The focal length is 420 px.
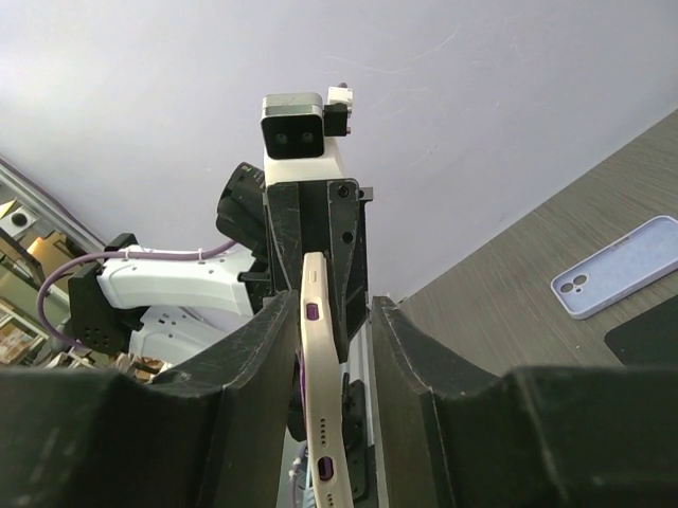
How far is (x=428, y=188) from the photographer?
2.433 ft

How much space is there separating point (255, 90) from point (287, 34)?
0.099 meters

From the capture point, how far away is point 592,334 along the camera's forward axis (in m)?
0.448

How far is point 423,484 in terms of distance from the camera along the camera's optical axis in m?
0.066

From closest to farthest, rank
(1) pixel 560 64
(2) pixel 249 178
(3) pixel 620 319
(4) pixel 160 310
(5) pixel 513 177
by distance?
(2) pixel 249 178, (3) pixel 620 319, (4) pixel 160 310, (1) pixel 560 64, (5) pixel 513 177

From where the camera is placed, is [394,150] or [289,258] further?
[394,150]

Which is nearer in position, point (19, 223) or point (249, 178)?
point (249, 178)

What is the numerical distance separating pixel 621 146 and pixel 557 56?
18.0 cm

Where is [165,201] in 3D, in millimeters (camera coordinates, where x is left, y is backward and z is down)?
(322, -762, -96)

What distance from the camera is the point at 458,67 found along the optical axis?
652 millimetres

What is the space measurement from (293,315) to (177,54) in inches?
26.06

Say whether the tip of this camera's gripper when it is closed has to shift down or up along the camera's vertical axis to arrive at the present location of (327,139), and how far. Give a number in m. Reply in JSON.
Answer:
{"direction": "up", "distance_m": 0.103}

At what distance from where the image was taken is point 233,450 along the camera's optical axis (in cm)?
6.2

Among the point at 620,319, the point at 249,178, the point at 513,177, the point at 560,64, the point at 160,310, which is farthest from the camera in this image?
the point at 513,177

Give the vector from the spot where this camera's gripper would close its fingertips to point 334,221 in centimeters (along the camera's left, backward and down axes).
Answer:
(0.1, -12.8, -3.9)

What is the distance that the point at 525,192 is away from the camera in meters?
0.738

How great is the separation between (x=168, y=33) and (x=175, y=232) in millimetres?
341

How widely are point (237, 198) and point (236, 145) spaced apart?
0.380m

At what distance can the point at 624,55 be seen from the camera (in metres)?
0.639

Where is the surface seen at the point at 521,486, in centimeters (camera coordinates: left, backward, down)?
(-1.5, -3.4, 1.9)

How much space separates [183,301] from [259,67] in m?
0.407

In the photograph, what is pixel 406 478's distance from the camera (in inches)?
2.82

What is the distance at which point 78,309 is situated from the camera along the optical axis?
462mm

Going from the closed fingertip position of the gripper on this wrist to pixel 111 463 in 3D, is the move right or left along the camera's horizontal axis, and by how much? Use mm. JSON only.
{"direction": "left", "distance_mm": 17}

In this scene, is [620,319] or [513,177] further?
[513,177]

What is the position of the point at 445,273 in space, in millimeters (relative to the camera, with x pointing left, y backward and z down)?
(-186, -737, 36)

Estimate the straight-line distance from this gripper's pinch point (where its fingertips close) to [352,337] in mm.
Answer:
125
